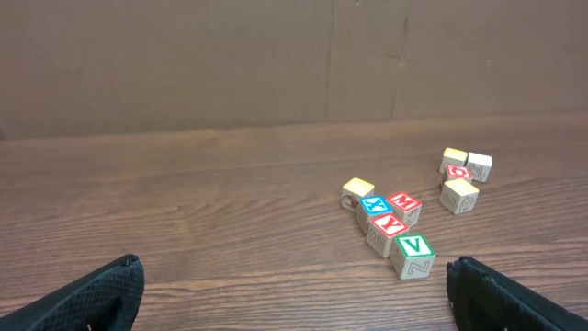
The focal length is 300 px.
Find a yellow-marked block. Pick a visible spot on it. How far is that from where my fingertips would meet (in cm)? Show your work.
Where the fingertips would meet: at (292, 272), depth ≈ 9.5 cm
Yellow-marked block: at (460, 192), depth ≈ 36.2 cm
Forward = object depth - fingertip depth = 36.2 - 9.5 = 26.7 cm
Right of the fingertips ≈ 20.3 cm
Down from the fingertips ≈ -0.2 cm
Straight-line distance = √(forward² + right² + down²) = √(26.7² + 20.3² + (-0.2)²) = 33.5 cm
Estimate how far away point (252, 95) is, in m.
0.586
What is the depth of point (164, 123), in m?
0.592
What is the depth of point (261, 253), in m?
0.320
